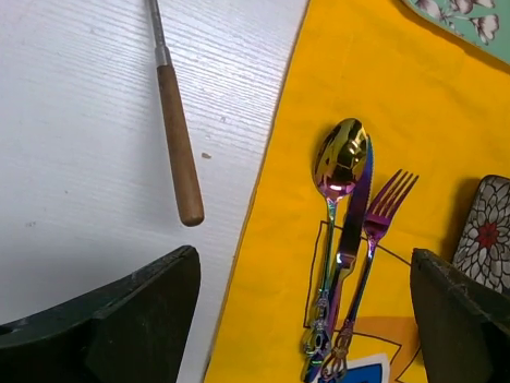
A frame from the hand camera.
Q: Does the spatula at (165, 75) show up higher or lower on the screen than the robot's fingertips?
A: higher
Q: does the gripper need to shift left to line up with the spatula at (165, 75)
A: yes
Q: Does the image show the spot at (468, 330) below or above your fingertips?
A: below
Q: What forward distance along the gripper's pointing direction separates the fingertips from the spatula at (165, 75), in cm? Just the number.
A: 14.3
